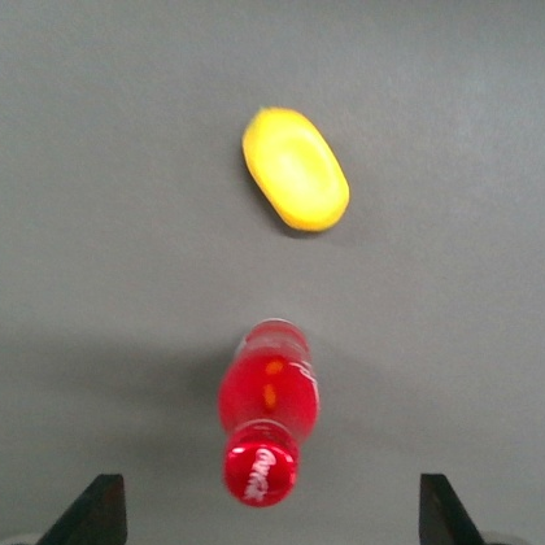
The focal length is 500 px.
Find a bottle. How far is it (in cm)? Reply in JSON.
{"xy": [267, 405], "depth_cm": 20.0}
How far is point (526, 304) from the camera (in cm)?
35.6
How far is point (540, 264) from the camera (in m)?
0.352
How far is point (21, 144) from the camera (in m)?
0.320
